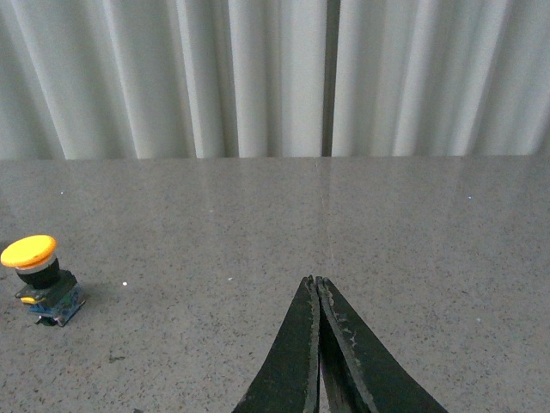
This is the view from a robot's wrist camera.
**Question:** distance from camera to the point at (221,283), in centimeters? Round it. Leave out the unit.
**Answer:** 35

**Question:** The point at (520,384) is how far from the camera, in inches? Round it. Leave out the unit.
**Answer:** 10

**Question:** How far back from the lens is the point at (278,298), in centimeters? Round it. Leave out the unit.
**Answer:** 33

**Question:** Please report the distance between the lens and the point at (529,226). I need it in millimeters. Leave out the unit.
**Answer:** 430

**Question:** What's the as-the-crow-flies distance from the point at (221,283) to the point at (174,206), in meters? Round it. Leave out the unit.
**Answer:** 0.18

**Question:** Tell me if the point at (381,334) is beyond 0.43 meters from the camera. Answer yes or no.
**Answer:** no

